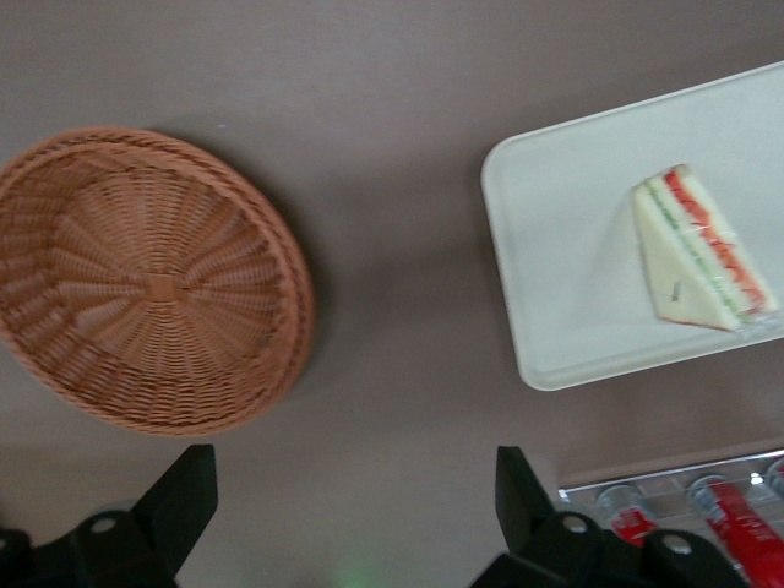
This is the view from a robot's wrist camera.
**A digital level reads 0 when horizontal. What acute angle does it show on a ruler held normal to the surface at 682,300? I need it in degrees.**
5

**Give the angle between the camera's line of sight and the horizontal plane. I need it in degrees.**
67

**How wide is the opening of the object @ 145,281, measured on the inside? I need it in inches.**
10.5

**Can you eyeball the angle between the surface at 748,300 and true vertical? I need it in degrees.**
58

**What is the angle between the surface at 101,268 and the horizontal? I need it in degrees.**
4

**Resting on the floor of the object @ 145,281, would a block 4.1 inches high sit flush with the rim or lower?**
No

